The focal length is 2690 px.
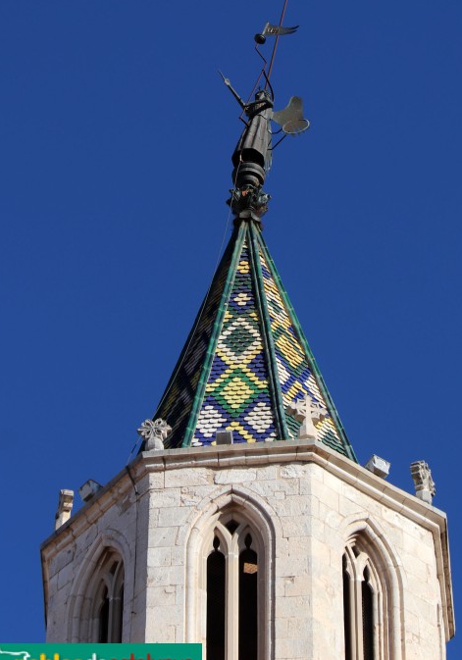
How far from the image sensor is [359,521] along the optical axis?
1340 inches

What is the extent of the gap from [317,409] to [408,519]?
72.5 inches

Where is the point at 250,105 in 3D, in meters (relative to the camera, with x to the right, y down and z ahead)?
(0.30, -3.48, 41.66)

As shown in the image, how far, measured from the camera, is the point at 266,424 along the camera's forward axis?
3495 centimetres

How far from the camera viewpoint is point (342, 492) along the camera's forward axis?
34106 millimetres

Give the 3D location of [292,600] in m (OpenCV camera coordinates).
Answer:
(0.75, 3.28, 32.59)

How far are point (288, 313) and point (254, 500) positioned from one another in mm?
5119

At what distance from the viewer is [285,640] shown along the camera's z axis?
106ft

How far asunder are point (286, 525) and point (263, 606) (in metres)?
1.18

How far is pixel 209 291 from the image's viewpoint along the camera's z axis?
3844 centimetres

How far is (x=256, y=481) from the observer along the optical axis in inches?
1328

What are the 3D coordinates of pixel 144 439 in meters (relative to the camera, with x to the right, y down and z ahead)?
(-1.11, 1.41, 34.58)

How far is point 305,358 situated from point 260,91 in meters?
6.26

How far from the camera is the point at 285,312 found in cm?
3806

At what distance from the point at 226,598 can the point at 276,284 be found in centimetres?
677

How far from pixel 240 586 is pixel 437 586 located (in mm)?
2818

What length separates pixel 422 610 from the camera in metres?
34.0

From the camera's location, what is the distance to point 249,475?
33.8m
